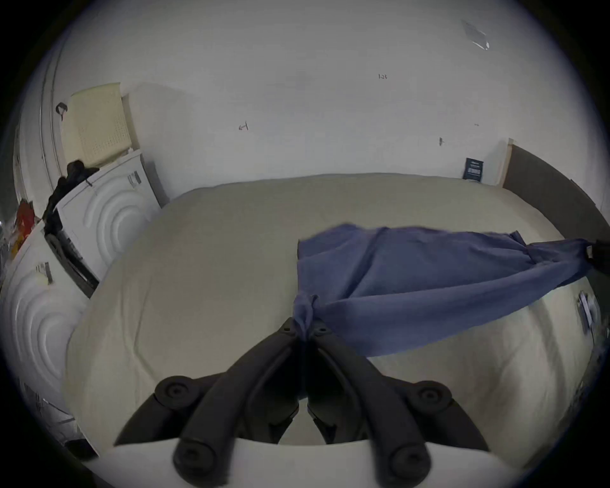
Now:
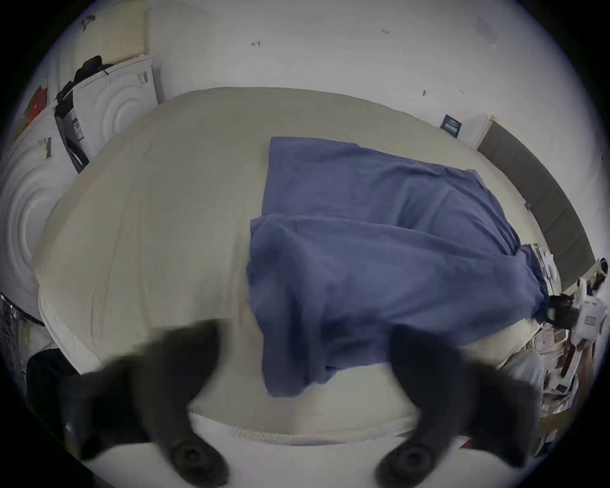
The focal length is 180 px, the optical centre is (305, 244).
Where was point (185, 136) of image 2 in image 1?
[169, 322]
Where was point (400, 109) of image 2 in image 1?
[417, 169]
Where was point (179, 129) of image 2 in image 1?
[163, 298]
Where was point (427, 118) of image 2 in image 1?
[448, 170]
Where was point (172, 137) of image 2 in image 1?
[157, 316]
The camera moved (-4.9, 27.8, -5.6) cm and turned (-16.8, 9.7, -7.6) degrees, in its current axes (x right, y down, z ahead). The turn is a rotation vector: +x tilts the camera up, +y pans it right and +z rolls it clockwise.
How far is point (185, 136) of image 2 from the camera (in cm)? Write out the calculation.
Match in image 1: (169, 322)
Lens distortion: too large to triangulate
Estimated depth: about 29.5 cm
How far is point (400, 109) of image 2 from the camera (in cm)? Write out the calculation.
Match in image 1: (417, 169)
Lens distortion: too large to triangulate
Estimated depth: about 78.7 cm
